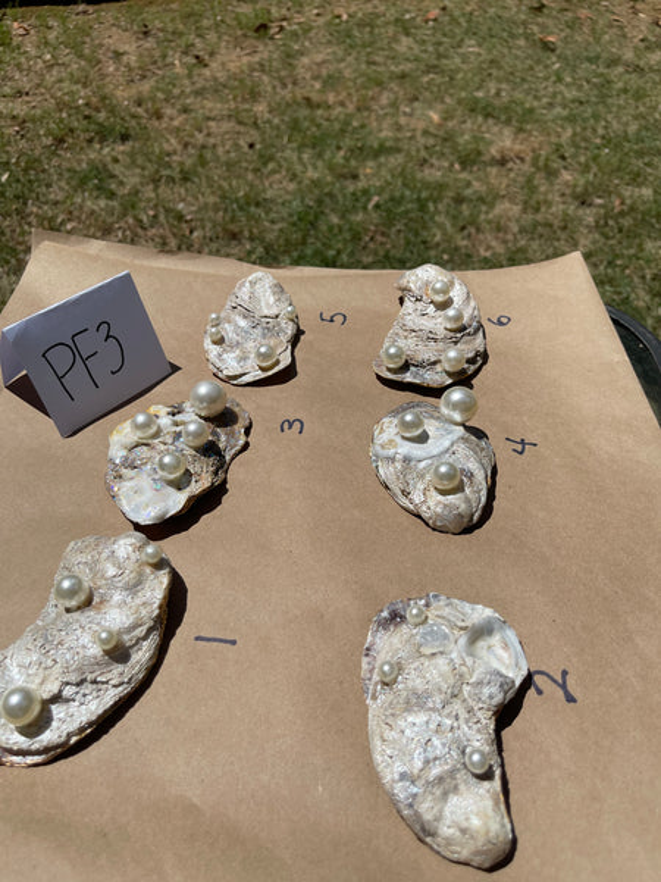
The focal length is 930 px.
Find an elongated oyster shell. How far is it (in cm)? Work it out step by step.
Location: (442, 721)
Edges: (428, 597), (460, 862)
Size in the image = √((460 - 428)² + (862 - 597)²) = 267 px
Actual size ≈ 9.0 cm
Depth = focal length × actual size / size in the image = 930 × 9.0 / 267 = 31.3 cm
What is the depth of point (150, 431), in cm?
37.5
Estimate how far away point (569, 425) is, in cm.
40.2
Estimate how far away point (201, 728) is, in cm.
32.3
